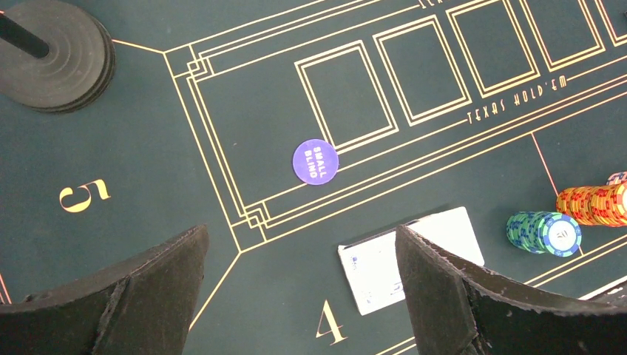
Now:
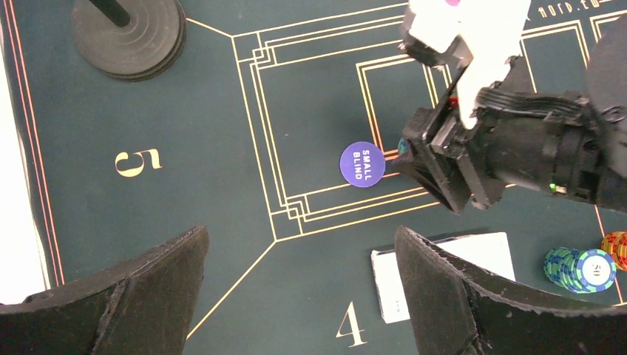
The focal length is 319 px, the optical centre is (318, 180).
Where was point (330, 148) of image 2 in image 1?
[281, 150]
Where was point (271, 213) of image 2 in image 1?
[231, 225]
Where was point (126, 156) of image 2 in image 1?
[70, 191]
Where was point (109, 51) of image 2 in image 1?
[31, 85]
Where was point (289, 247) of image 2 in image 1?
[255, 256]
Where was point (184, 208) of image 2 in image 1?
[141, 234]
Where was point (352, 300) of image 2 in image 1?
[326, 298]
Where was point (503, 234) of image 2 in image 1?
[463, 208]
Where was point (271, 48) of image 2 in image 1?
[206, 59]
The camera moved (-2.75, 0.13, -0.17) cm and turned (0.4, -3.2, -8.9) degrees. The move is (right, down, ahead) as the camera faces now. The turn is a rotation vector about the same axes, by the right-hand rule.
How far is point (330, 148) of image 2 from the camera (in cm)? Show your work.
Match in image 1: (281, 150)
Lens distortion: small
With the camera's turn undone = (281, 150) rotated by (-0.4, 3.2, 8.9) degrees = (304, 148)
Shift in x = 304 - 330 = -26 px
Pixels from centre = 304 - 318 = -14 px
Depth = (focal length · move right - pixels from centre · move ahead) / shift = (319 · (-2.75) - (-14) · (-0.17)) / (-26) = (-877.25 - 2.38) / (-26) = -879.63 / (-26) = 33.8 cm
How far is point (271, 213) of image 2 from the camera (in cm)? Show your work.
Match in image 1: (231, 225)
Lens distortion: small
With the camera's turn undone = (231, 225) rotated by (-0.4, 3.2, 8.9) degrees = (244, 214)
Shift in x = 244 - 271 = -27 px
Pixels from centre = 244 - 318 = -74 px
Depth = (focal length · move right - pixels from centre · move ahead) / shift = (319 · (-2.75) - (-74) · (-0.17)) / (-27) = (-877.25 - 12.58) / (-27) = -889.83 / (-27) = 33.0 cm
